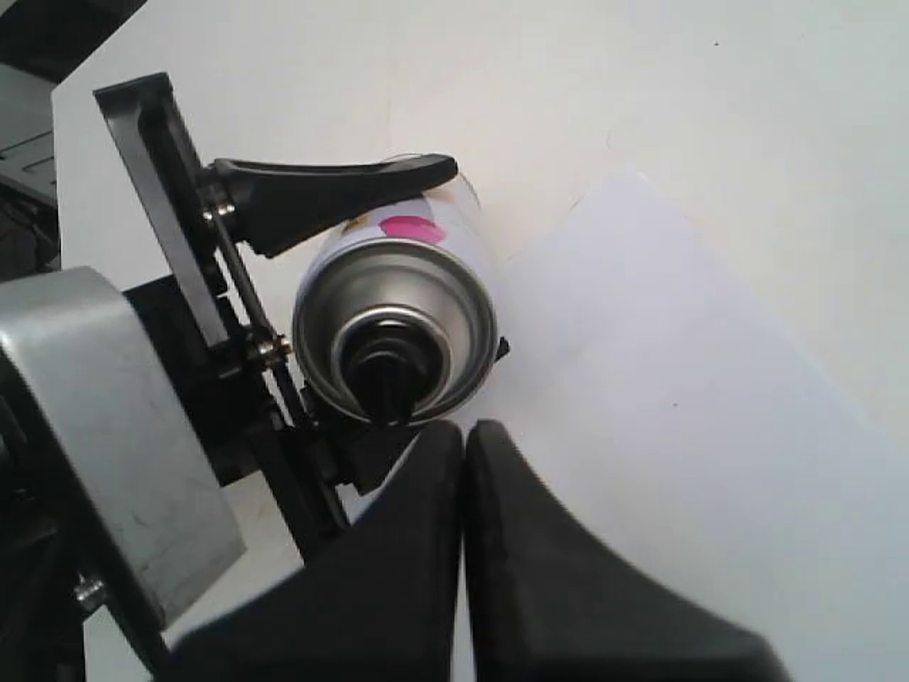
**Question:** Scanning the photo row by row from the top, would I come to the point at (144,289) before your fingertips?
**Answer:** Yes

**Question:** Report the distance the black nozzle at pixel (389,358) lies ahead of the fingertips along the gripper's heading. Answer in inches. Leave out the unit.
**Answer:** 2.8

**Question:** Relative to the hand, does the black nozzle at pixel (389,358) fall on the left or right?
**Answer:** left

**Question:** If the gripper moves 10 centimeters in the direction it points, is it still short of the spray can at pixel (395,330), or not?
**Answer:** No

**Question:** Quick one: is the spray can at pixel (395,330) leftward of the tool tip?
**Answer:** Yes

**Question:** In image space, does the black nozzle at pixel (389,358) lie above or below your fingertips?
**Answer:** Above

